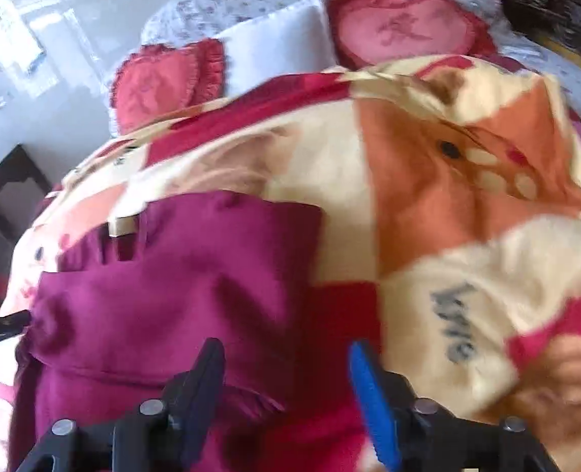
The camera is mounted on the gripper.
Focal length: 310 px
For point (156, 181) versus point (276, 273), closer to the camera is point (276, 273).
distance from point (276, 273) to point (108, 239) is roughly 25 cm
The distance from the camera to point (536, 308) is 16 cm.
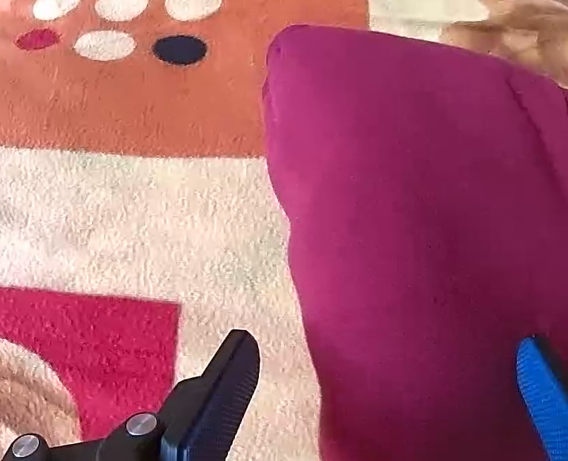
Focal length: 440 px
For point (352, 50) versus point (176, 445), closer to the camera is point (176, 445).
distance from point (235, 407) to point (370, 18) is roughly 26 cm
The distance from the camera to point (80, 259) is 19 cm.
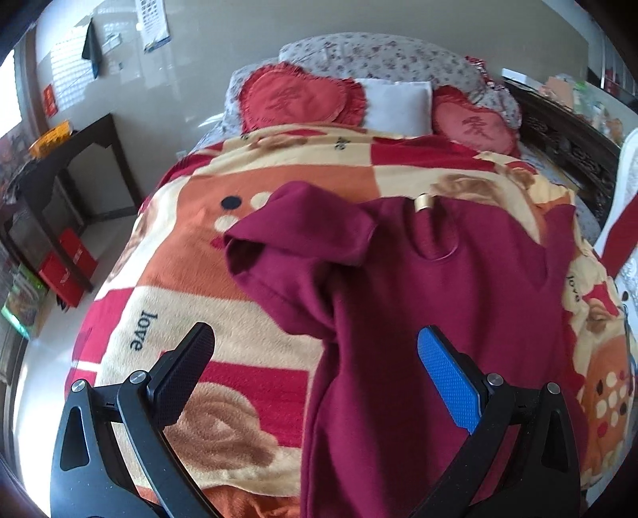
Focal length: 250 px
For point (343, 333) versus point (404, 96), closer to the camera is point (343, 333).
distance from point (368, 330) to point (404, 96) is roughly 84 cm
The distance from the camera to point (368, 330) is 23 cm.
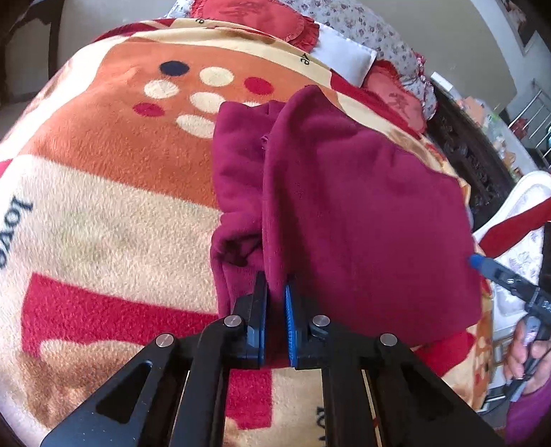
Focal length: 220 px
For point (318, 237) versus point (377, 143), closer to the camera is point (318, 237).
distance from point (358, 346) to point (372, 97) is roughly 48 cm
The distance from the camera to point (325, 154) is 18 cm.
